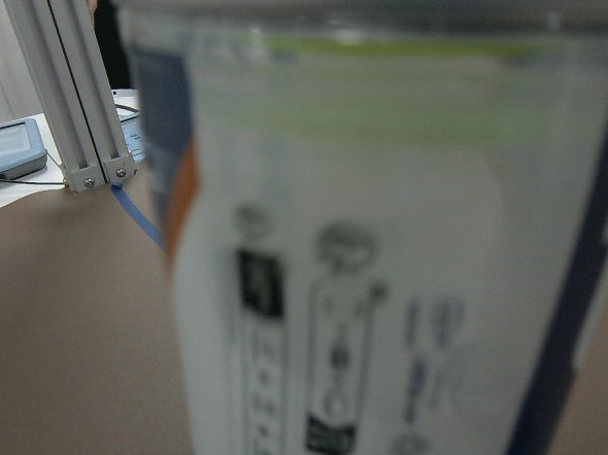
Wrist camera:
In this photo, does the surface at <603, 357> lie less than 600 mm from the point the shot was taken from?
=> yep
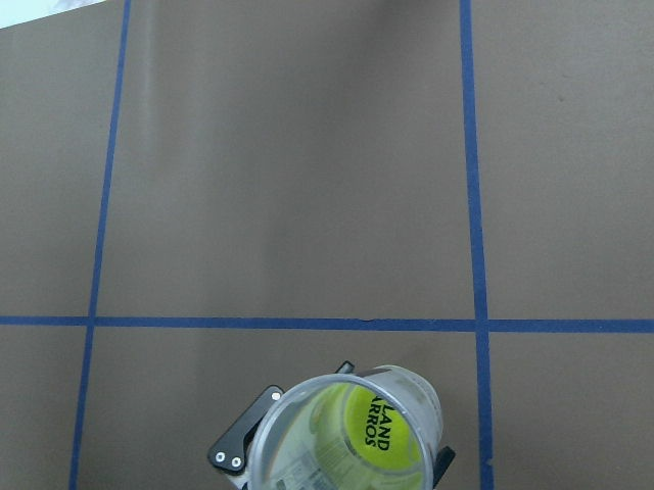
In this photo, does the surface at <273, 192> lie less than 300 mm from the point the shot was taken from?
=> nope
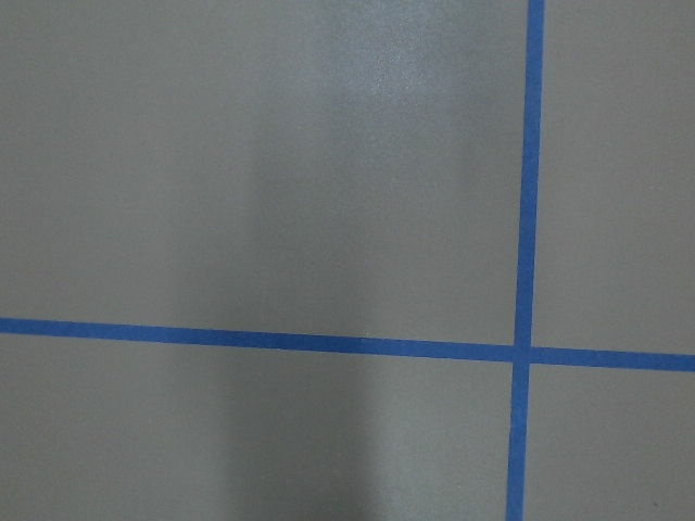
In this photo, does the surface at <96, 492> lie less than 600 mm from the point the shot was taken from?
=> yep
